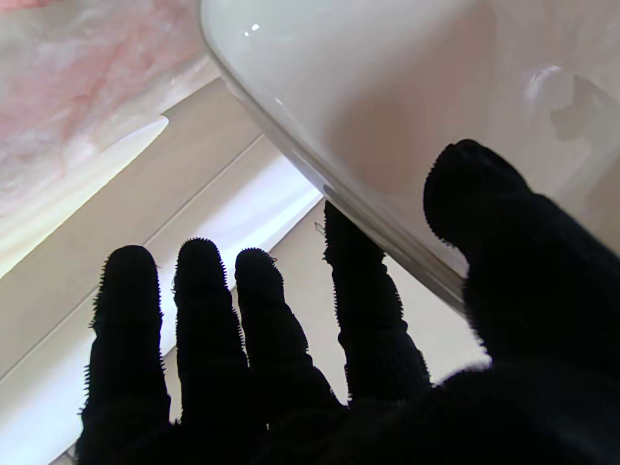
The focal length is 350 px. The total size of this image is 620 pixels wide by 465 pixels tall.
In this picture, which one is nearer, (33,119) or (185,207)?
(33,119)

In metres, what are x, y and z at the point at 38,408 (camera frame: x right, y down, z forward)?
(-0.198, 0.128, 0.246)

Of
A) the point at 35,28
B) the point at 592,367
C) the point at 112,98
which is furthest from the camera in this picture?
the point at 112,98

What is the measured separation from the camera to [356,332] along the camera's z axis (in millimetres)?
106

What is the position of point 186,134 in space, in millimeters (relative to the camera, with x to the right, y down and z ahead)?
(-114, -90, 321)

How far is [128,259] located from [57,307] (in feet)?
0.712

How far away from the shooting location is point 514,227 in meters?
0.064

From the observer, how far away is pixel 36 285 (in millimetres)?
271

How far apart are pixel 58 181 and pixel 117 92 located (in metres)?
0.098

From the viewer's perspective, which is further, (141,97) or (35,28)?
(141,97)

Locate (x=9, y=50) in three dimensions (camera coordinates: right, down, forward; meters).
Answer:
(-0.153, -0.093, 0.171)

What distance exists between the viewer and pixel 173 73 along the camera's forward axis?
27.6 cm

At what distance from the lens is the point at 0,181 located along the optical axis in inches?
9.50

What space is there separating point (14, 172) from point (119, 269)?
0.707 feet

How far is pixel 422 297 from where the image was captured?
0.300m

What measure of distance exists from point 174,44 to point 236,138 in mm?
92

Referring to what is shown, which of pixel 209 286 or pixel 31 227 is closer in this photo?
pixel 209 286

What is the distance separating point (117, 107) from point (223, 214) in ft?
0.380

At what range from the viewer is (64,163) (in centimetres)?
27.3

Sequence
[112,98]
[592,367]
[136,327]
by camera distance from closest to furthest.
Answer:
[592,367] < [136,327] < [112,98]

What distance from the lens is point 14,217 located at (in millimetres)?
280

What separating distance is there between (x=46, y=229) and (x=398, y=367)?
315 millimetres

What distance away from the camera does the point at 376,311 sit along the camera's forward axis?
0.109 meters
